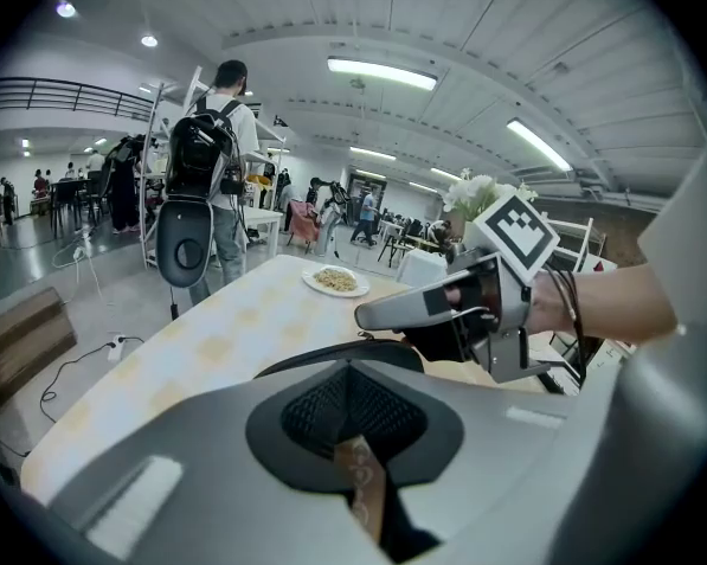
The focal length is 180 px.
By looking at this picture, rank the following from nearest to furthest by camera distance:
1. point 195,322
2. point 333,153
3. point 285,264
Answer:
point 195,322 → point 285,264 → point 333,153

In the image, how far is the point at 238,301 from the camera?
24.7cm

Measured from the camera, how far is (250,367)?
0.526 feet

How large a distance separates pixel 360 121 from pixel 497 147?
106.88 inches

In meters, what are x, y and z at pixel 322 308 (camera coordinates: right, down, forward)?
(-0.051, 0.044, 0.292)

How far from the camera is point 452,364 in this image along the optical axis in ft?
0.768

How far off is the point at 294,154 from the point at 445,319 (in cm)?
578.5

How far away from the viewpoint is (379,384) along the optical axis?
79mm

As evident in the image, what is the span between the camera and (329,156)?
4.228 meters

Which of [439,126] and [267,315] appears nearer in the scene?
[267,315]

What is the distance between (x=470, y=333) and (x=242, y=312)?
280mm

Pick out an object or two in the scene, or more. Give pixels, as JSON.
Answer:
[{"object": "backpack", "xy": [217, 128]}]

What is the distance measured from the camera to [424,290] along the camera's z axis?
137mm

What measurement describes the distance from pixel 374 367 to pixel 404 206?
5048 millimetres

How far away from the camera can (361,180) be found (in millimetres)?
4461

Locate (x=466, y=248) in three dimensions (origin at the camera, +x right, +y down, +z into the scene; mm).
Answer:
(115, -34, 163)

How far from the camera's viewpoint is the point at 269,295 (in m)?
0.285

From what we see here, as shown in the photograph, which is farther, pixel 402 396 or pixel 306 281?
pixel 306 281
